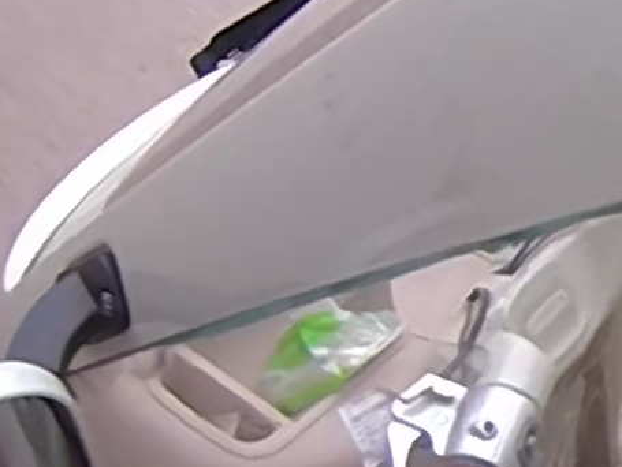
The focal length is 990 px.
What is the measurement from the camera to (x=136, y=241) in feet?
1.585

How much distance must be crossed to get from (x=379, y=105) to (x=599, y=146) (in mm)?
81

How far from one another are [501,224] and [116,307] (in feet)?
0.933

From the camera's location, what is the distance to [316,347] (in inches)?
29.58

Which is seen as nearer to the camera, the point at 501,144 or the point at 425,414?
the point at 501,144

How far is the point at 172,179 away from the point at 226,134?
0.070m

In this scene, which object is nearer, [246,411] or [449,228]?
[449,228]

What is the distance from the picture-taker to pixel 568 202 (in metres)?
0.234

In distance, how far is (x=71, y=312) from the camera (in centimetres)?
50.6

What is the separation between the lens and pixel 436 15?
261 mm

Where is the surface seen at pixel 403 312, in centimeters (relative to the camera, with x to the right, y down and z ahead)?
(7.2, 6.1, 76.9)

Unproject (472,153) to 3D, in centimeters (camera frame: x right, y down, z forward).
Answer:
(4.2, -2.1, 25.8)

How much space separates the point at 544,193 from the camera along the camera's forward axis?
0.240 metres

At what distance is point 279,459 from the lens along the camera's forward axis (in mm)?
701

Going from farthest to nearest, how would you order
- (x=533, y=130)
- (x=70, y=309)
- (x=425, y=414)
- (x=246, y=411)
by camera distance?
1. (x=246, y=411)
2. (x=425, y=414)
3. (x=70, y=309)
4. (x=533, y=130)

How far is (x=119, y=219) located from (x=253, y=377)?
0.320 meters

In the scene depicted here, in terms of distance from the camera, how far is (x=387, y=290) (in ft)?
2.507

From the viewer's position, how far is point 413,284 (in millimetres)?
770

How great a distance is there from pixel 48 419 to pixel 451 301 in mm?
336

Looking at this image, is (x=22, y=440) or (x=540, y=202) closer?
(x=540, y=202)

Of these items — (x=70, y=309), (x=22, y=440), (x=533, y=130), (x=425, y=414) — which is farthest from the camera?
(x=425, y=414)

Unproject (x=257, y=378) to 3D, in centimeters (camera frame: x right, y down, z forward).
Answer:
(-4.2, 11.5, 78.8)

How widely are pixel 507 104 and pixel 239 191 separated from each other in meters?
0.160
